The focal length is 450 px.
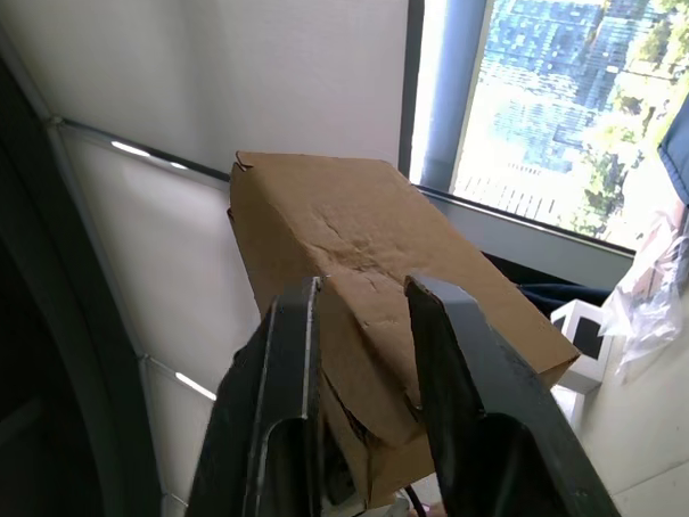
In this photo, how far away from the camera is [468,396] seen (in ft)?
0.210

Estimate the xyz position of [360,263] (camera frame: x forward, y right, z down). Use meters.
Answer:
(0.124, 0.004, 0.002)

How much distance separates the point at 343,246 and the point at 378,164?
6.5 centimetres

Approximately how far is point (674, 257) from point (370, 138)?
1.738 feet

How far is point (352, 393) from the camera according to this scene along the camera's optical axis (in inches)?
4.20

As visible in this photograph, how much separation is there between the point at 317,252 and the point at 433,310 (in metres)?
0.050

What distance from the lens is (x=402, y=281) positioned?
122mm

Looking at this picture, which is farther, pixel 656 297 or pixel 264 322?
pixel 656 297

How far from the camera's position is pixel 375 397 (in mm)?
98

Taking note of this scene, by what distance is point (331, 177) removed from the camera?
16.2cm

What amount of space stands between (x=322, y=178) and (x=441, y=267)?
0.177 ft

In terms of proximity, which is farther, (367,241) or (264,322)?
(367,241)

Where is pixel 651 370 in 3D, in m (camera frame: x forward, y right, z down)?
(0.489, 0.338, 0.123)

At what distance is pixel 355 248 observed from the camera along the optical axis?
0.129 meters

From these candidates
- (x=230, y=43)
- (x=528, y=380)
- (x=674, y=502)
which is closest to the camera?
(x=528, y=380)

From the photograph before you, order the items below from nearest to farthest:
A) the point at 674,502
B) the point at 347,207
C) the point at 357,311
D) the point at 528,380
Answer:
the point at 528,380 < the point at 357,311 < the point at 347,207 < the point at 674,502

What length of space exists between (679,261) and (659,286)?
33mm

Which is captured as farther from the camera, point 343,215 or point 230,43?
point 230,43

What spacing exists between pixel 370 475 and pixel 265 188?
0.292 ft

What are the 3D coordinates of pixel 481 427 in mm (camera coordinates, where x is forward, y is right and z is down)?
(62, 19, 24)

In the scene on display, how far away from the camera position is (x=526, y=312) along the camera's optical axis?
133 millimetres

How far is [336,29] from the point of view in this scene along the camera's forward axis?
0.763 m

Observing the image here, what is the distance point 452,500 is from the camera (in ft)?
0.226
